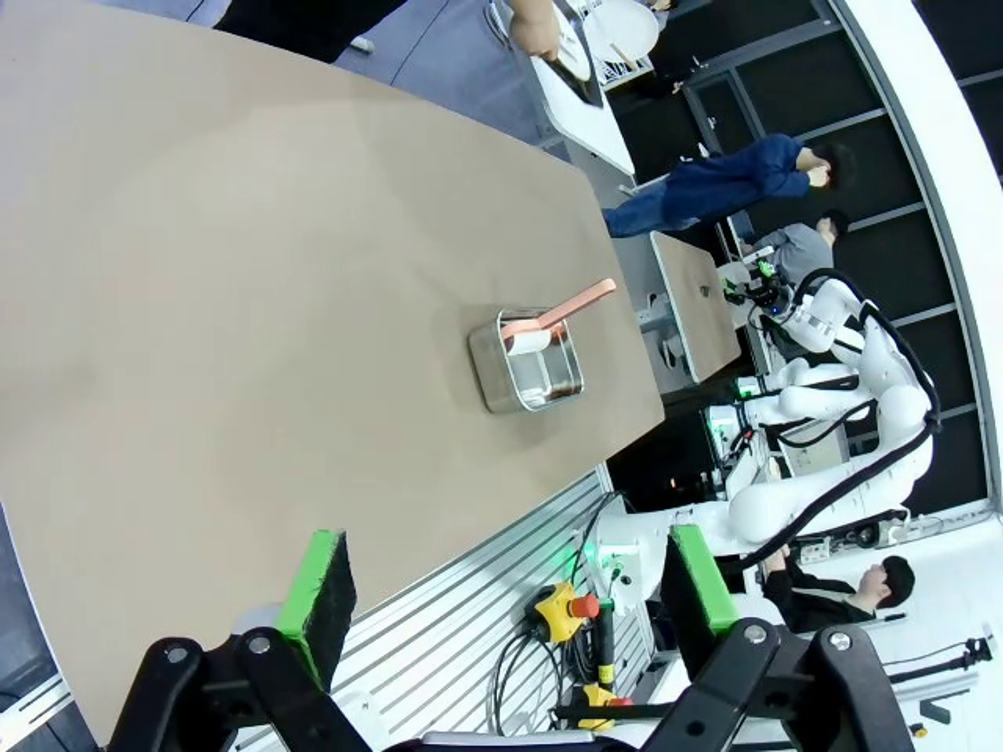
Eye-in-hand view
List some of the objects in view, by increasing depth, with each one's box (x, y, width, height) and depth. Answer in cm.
1. white cylinder: [508, 329, 44, 27], 71.2 cm
2. silver metal container: [469, 309, 116, 105], 81.4 cm

